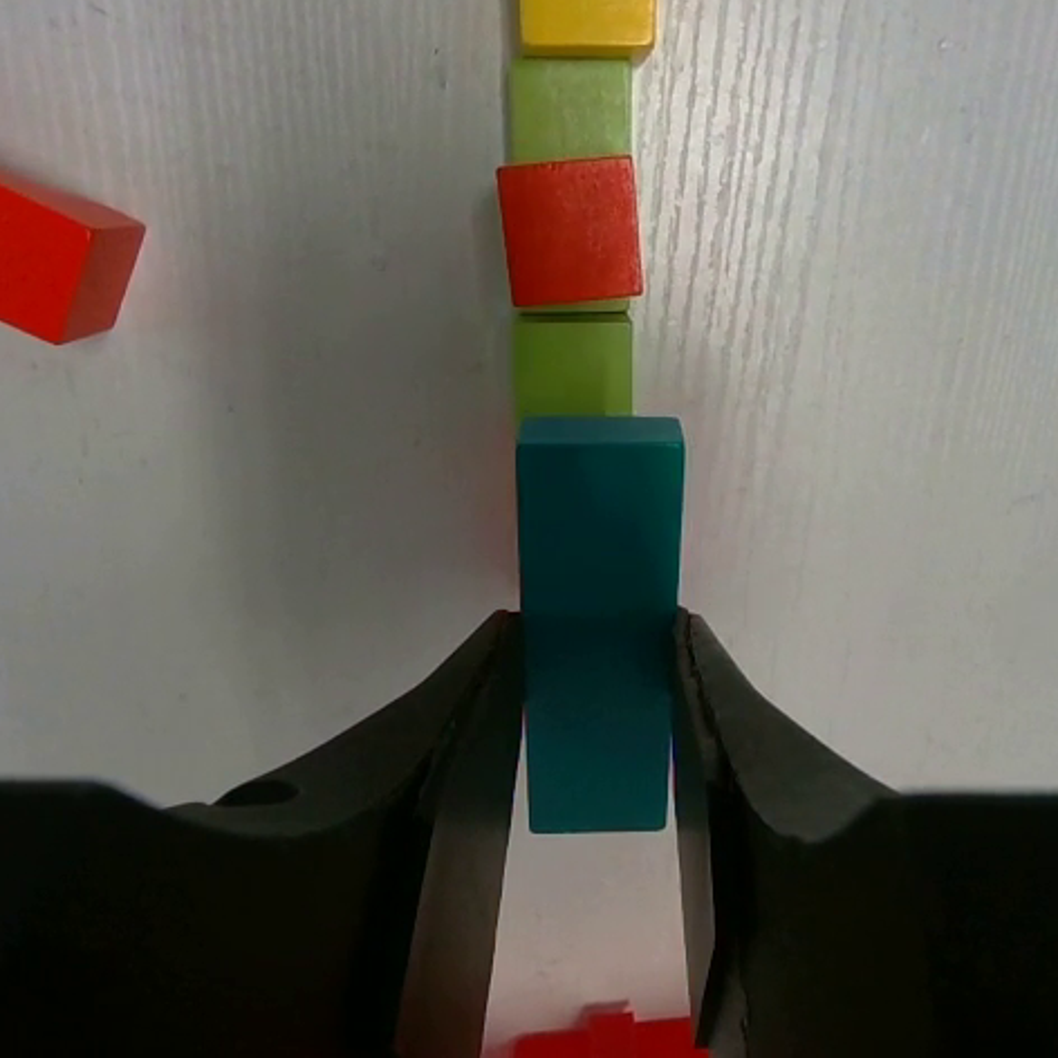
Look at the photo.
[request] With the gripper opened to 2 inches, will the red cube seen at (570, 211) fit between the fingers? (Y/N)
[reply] Y
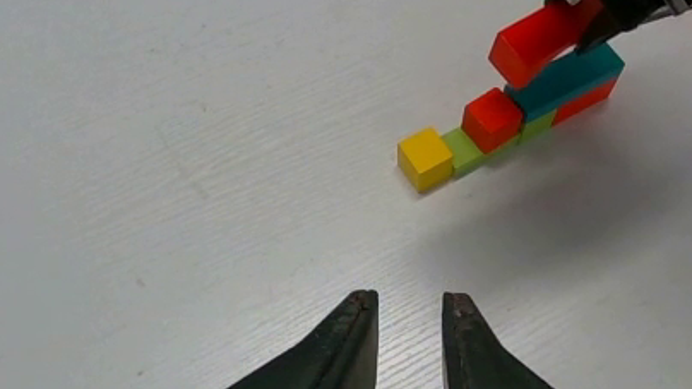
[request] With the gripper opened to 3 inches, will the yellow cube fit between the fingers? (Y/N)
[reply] Y
